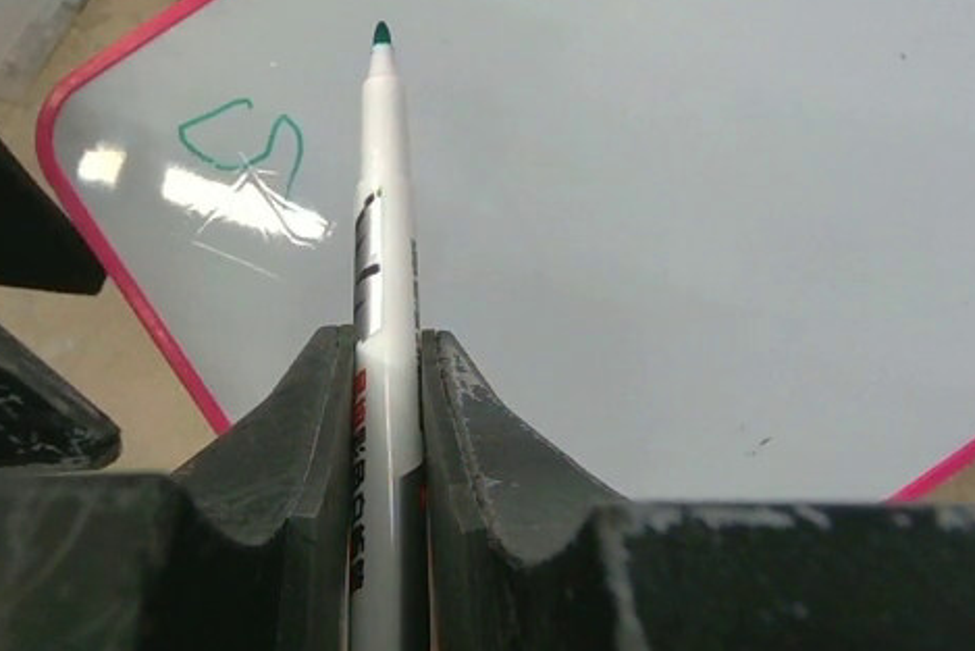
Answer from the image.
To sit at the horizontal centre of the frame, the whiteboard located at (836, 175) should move left.
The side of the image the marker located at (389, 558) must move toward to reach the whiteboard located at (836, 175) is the right.
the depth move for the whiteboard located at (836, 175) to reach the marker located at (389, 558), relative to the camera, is closer
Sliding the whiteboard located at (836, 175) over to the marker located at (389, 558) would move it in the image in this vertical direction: down.
